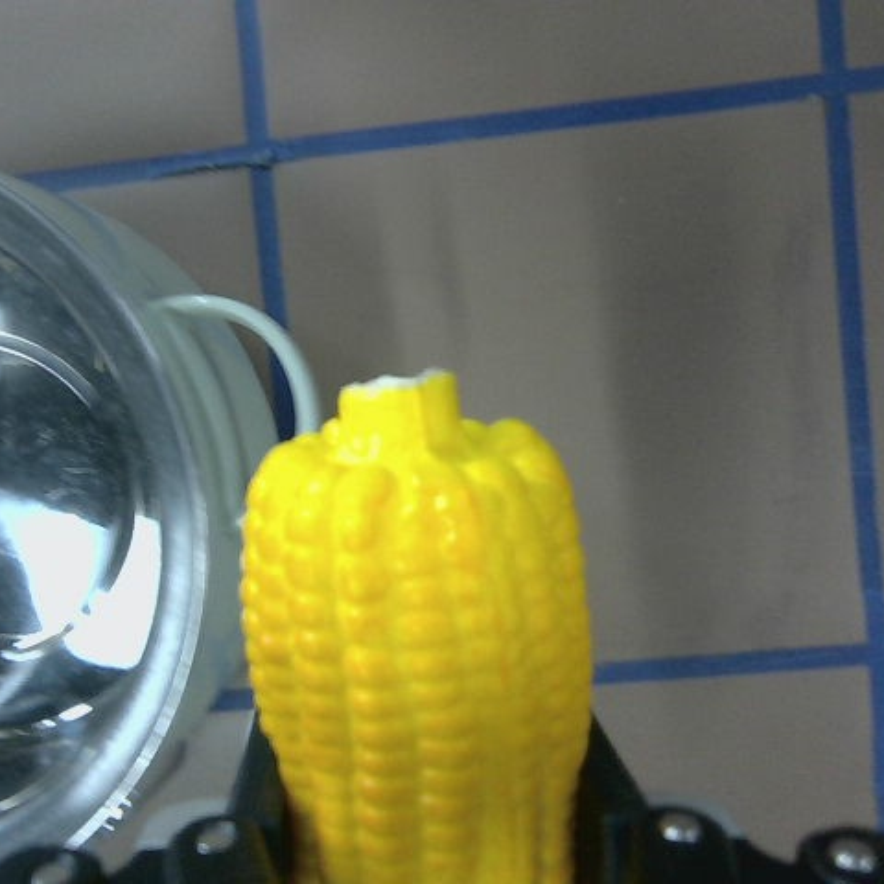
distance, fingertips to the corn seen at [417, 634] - 6.4 centimeters
